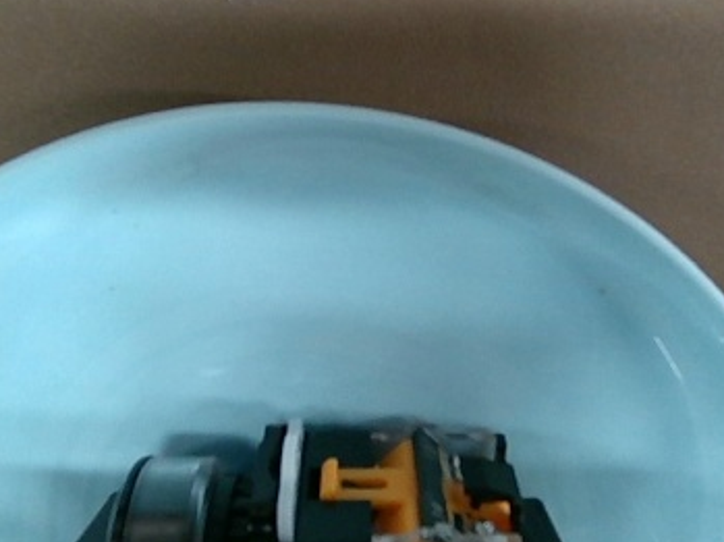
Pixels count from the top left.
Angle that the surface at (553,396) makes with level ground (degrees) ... 5
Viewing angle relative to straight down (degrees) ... 20
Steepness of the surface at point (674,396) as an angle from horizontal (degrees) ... 27
